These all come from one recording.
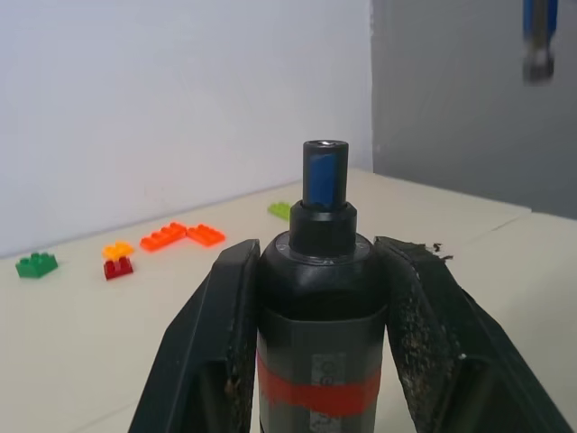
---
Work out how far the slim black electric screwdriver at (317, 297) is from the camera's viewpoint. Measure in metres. 0.077 m
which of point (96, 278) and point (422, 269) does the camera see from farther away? Point (96, 278)
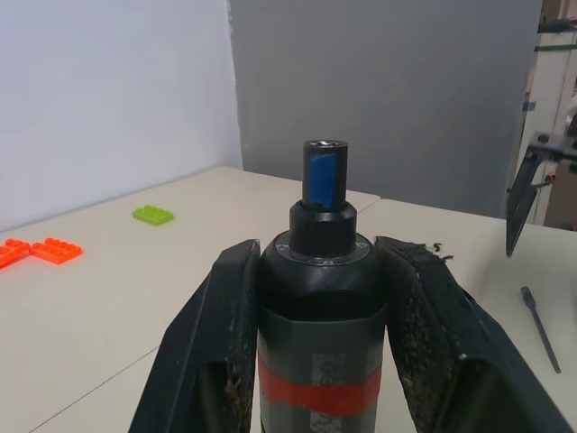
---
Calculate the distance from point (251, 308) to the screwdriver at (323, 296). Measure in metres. 0.016 m
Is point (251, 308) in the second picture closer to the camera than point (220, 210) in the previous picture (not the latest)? Yes
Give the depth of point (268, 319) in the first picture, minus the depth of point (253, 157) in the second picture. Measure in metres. -0.733 m
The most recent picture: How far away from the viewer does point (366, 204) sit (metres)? 0.543 m
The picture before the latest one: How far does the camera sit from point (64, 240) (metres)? 0.553 m
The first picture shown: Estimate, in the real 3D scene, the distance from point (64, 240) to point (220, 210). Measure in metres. 0.248 m
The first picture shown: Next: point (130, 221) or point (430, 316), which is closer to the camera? Point (430, 316)
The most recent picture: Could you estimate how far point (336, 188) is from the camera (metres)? 0.083 m
